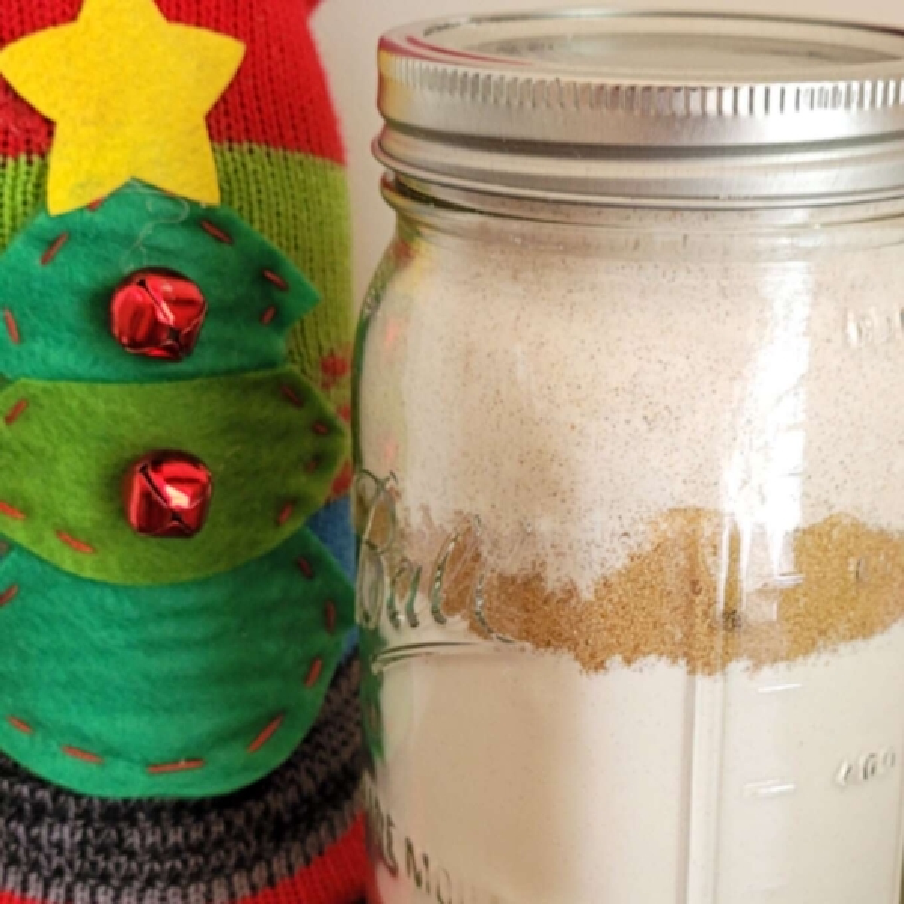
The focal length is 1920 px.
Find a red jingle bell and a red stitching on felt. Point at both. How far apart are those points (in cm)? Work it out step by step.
Red jingle bell: at (157, 314), depth ≈ 30.2 cm
Red stitching on felt: at (175, 767), depth ≈ 32.6 cm
Gap in the image plane ≈ 7.5 cm
Depth gap = 32.6 − 30.2 = 2.4 cm
Straight-line distance = √(gap in the image plane² + depth gap²) = √(7.5² + 2.4²) = 7.9 cm
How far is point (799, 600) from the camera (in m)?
0.284
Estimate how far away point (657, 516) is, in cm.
27.8
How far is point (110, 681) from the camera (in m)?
0.320
